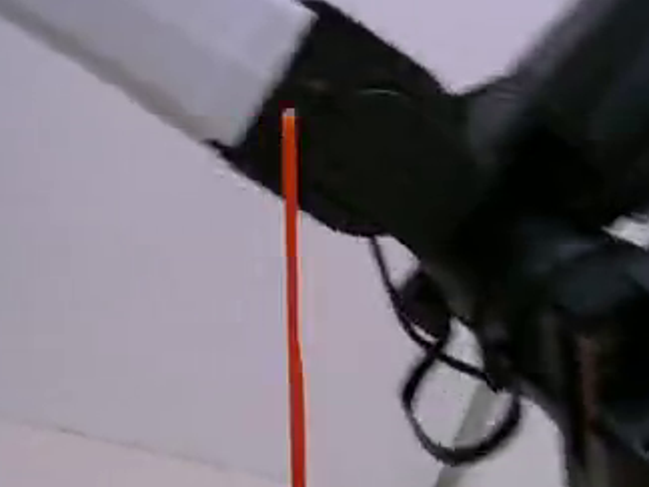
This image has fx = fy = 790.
Work out how far the spot at pixel (625, 25) is from the camera's viewpoint. 0.257m
Is the spot at pixel (363, 351) more than 0.36m from where the picture was taken? (Y/N) Y
From this vantage point, how far off is the spot at pixel (19, 357)? 0.780m
Given the spot at pixel (147, 433) and the spot at pixel (559, 83), return the one farther from the camera. The spot at pixel (147, 433)
Give me the direct distance from the spot at pixel (147, 433) to the spot at pixel (519, 357). 0.667m
Which is further into the scene, the spot at pixel (519, 357) or the spot at pixel (75, 369)? The spot at pixel (75, 369)
What's the distance between the spot at pixel (363, 351) and the spot at pixel (75, 369)? 0.306m
